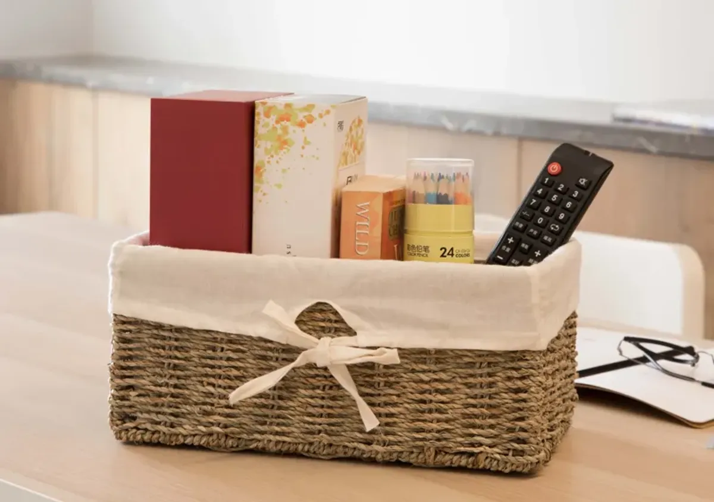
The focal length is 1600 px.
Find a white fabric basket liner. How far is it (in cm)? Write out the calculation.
Position in the image: (352, 294)
Opposite edges: (113, 283), (577, 305)
Span in the image = √((577 − 113)² + (305 − 283)²) = 465 px
Physical span ≈ 36.6 cm
Depth = focal length × physical span ÷ span in the image = 1600 × 36.6 ÷ 465 = 125.9 cm
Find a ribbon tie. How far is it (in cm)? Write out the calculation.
Position in the image: (320, 358)
Opposite edges: (232, 391), (398, 362)
Span in the image = √((398 − 232)² + (391 − 362)²) = 169 px
Physical span ≈ 13.2 cm
Depth = focal length × physical span ÷ span in the image = 1600 × 13.2 ÷ 169 = 125.0 cm
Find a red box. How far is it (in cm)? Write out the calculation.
Position in the image: (203, 170)
Opposite edges: (196, 248), (209, 91)
Span in the image = √((209 − 196)² + (248 − 91)²) = 158 px
Physical span ≈ 12.9 cm
Depth = focal length × physical span ÷ span in the image = 1600 × 12.9 ÷ 158 = 130.6 cm
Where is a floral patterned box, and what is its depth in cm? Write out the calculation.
Position in the image: (304, 171)
Opposite edges: (285, 255), (322, 95)
Span in the image = √((322 − 285)² + (255 − 95)²) = 164 px
Physical span ≈ 13.3 cm
Depth = focal length × physical span ÷ span in the image = 1600 × 13.3 ÷ 164 = 129.8 cm
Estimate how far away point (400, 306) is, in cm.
125.1
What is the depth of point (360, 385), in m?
1.27
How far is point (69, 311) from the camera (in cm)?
171.8
